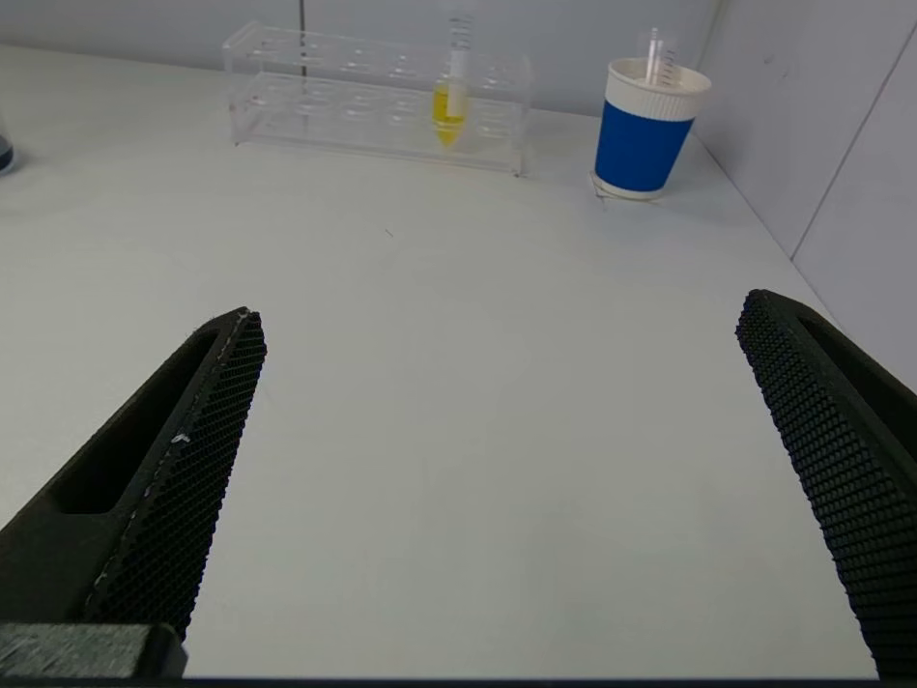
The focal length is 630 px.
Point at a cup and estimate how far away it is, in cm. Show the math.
Position in the image: (651, 111)
Endpoints: (632, 198), (658, 83)
Size in pixels = √((658 − 632)² + (198 − 83)²) = 118 px
Real size ≈ 8.9 cm
Distance from the camera = focal length × real size ÷ size in pixels = 630 × 8.9 ÷ 118 = 47.5 cm
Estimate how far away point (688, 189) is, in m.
0.54
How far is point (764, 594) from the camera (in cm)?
24.1
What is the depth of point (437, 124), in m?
0.50
